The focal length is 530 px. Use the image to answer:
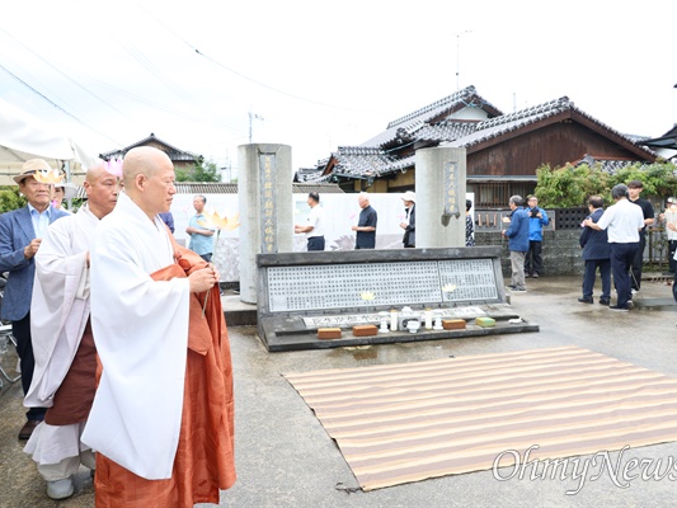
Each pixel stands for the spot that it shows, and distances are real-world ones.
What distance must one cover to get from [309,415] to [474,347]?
9.35 ft

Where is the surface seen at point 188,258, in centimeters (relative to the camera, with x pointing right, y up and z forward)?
(-72, -2, 254)

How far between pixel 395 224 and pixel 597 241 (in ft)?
16.6

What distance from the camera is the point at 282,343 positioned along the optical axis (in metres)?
6.15

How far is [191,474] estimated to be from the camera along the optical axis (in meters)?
2.38

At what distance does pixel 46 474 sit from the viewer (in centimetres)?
300

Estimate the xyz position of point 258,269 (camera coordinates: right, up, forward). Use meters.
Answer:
(-1.08, -0.21, 7.13)

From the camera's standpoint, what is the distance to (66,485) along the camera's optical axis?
302 cm

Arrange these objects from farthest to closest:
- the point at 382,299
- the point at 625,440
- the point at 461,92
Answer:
the point at 461,92 → the point at 382,299 → the point at 625,440

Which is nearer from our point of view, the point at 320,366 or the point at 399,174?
the point at 320,366

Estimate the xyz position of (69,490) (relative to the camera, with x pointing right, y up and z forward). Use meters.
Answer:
(-1.54, -1.35, 3.02)

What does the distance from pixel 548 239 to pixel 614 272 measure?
186 inches

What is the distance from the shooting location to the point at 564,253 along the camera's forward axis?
43.3 ft

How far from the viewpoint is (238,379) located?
5.19 meters

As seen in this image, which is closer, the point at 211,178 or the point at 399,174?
the point at 399,174

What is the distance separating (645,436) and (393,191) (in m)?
16.8

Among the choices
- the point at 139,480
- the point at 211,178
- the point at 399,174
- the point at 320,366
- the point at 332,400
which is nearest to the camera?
the point at 139,480

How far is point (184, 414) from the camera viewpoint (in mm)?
2357

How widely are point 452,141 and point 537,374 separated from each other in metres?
15.3

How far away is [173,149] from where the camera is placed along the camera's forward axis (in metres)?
43.8

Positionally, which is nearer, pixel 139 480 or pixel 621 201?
pixel 139 480

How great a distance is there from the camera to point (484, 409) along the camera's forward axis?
424 centimetres

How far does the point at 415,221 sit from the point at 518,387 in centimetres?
511
